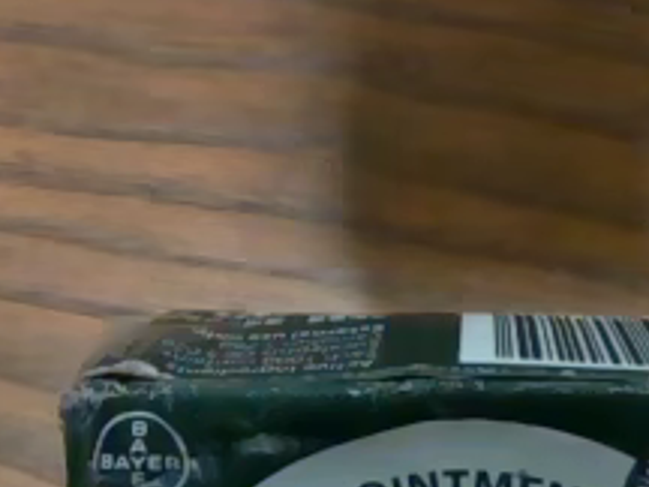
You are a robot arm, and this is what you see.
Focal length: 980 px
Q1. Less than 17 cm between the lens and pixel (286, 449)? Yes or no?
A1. yes

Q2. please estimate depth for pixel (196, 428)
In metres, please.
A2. That's 0.071 m.

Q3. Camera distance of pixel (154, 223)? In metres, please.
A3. I'd say 0.158 m.

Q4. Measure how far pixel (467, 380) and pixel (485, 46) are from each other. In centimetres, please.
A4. It's about 8.5 cm.

